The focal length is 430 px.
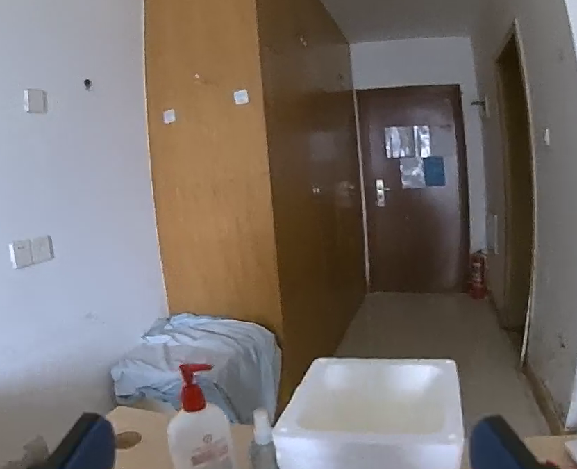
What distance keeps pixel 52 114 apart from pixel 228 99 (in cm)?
74.0

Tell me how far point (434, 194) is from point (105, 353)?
3284 millimetres

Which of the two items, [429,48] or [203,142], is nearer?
[203,142]

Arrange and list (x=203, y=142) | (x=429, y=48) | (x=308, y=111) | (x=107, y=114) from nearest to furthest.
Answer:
(x=107, y=114) → (x=203, y=142) → (x=308, y=111) → (x=429, y=48)

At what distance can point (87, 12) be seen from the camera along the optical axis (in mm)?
1470

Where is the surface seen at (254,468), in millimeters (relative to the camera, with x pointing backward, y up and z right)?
(-457, -280, -42)

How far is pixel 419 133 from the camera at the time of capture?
3.885 metres

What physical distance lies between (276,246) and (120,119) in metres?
0.885

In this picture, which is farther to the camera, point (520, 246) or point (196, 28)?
point (520, 246)

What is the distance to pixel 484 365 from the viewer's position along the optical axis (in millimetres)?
2316

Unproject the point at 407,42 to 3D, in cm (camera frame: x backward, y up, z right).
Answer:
(-380.4, 193.4, 114.8)

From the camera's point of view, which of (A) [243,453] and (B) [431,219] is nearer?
(A) [243,453]

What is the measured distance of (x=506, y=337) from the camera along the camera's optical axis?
2.705m

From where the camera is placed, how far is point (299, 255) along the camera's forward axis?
2107mm

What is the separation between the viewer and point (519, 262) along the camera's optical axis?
8.675 ft

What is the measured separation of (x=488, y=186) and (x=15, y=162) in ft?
11.491

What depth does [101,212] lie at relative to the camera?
1593 millimetres

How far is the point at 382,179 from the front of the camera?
4.042 m

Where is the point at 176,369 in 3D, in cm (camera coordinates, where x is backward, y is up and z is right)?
(-146.0, -48.3, -41.0)

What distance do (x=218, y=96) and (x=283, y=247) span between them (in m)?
0.727

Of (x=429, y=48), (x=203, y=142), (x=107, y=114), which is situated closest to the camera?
(x=107, y=114)

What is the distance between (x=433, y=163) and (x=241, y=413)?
3.156m

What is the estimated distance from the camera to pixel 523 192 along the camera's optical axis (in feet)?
8.388
